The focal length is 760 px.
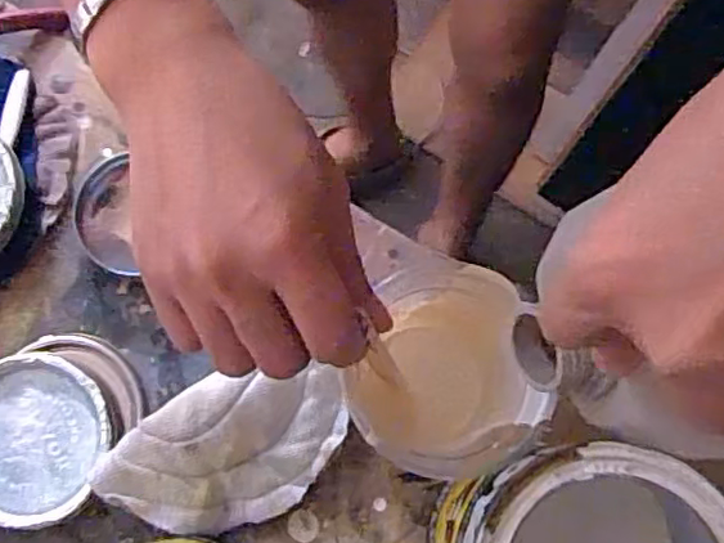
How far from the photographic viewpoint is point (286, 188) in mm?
256

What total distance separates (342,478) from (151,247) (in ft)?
0.659

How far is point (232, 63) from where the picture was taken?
273 mm

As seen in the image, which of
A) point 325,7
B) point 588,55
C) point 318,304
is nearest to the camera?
point 318,304

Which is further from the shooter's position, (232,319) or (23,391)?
(23,391)

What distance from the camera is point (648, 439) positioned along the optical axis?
1.001 feet

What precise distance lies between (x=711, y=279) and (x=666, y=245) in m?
0.012

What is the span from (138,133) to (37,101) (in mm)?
212

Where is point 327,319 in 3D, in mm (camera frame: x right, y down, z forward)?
(-13, 17, 265)

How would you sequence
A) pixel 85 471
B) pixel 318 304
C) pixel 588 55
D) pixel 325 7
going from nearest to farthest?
pixel 318 304, pixel 85 471, pixel 325 7, pixel 588 55

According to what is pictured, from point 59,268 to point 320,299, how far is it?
23.8 cm

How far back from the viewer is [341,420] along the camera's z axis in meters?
0.404

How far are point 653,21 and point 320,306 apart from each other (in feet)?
2.510

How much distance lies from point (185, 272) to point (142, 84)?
0.246ft

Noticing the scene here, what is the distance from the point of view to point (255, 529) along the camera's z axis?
0.405 meters

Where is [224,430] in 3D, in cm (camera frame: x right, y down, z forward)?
(-7.3, 8.4, 39.4)

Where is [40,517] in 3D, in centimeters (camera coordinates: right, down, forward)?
(-17.3, 13.3, 39.0)

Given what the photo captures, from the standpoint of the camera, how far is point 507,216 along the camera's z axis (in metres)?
1.169

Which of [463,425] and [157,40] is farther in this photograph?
[463,425]

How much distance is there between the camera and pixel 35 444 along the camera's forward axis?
0.401m

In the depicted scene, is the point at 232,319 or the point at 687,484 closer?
the point at 232,319

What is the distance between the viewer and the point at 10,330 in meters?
0.422

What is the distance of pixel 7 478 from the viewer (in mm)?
397
